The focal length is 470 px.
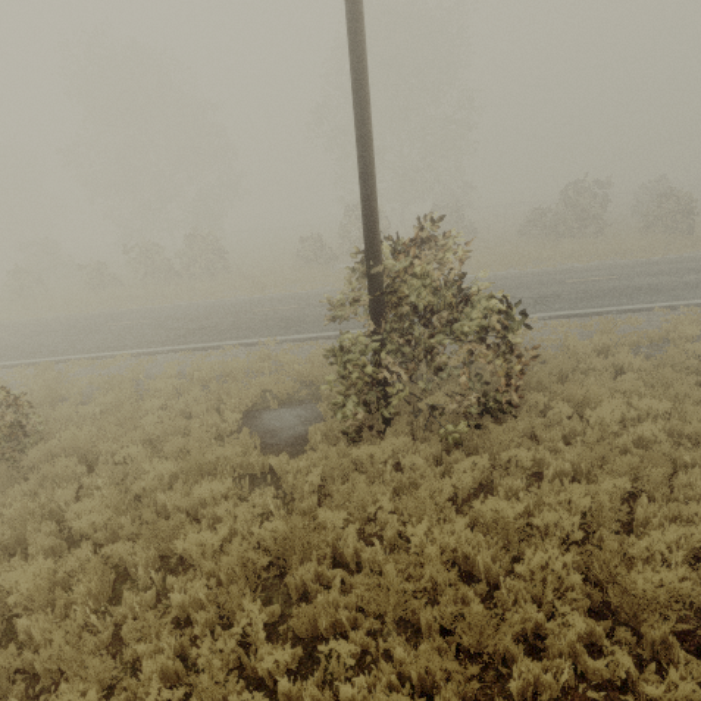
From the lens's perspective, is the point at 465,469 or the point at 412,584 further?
the point at 465,469

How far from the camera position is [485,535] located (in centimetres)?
584

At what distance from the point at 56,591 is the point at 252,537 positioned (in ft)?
7.53

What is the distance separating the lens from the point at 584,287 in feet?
54.2

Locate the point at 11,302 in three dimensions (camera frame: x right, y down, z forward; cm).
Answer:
(-2015, -280, 2747)

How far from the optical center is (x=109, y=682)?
14.6ft

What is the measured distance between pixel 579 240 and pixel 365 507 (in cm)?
2459

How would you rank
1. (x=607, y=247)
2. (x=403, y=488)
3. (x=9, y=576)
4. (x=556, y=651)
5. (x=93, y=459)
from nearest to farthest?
1. (x=556, y=651)
2. (x=9, y=576)
3. (x=403, y=488)
4. (x=93, y=459)
5. (x=607, y=247)

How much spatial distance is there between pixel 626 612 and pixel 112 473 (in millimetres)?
7669

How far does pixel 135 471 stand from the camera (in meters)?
7.86

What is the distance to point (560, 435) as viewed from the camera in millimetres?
7797

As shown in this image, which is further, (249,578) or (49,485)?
(49,485)

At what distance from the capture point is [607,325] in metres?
12.0

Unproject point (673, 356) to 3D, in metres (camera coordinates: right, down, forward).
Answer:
(6.69, 0.16, 9.98)

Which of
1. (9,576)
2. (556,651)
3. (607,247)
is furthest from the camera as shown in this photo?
(607,247)

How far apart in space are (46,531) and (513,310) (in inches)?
302

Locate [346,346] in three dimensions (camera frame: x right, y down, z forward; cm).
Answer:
(-9, -5, 843)

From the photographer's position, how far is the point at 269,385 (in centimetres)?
1068

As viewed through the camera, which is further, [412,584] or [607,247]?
[607,247]

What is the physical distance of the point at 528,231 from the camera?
3093cm

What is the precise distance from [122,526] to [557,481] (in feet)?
20.8

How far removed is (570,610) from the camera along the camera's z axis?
4.82 meters
